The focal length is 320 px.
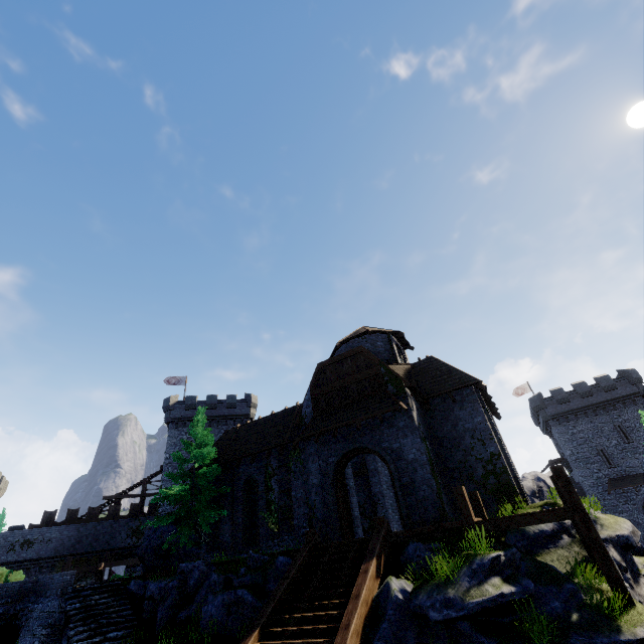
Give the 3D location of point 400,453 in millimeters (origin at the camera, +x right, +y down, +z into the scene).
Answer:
(3620, 6018, 14758)

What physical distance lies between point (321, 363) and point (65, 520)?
36370 mm

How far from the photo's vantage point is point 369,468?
2328 centimetres

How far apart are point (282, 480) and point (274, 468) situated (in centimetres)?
94

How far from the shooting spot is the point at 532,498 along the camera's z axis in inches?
738

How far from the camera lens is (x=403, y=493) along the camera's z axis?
1382 cm

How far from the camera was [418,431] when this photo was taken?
48.4 ft

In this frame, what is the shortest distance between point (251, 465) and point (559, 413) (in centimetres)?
3927

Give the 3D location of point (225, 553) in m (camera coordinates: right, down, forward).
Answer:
(-6.01, 14.51, 20.14)

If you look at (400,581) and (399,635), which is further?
(400,581)

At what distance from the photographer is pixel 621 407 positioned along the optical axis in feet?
125

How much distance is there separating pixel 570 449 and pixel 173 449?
47.8 metres

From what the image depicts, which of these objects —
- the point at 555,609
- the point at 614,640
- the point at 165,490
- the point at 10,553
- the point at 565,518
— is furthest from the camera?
the point at 10,553

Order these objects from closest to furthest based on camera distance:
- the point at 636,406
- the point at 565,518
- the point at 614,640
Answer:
the point at 614,640 < the point at 565,518 < the point at 636,406

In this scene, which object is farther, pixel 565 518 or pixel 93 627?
pixel 93 627

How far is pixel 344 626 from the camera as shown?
7859mm

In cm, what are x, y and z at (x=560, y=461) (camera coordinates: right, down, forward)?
(3089, 1802, 4162)

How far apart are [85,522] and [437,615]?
137ft

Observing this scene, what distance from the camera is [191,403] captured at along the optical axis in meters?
41.5

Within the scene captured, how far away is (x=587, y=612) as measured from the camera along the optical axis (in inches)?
304

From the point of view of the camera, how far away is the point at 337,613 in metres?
8.55

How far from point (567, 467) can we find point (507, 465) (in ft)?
124

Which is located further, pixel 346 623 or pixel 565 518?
pixel 565 518
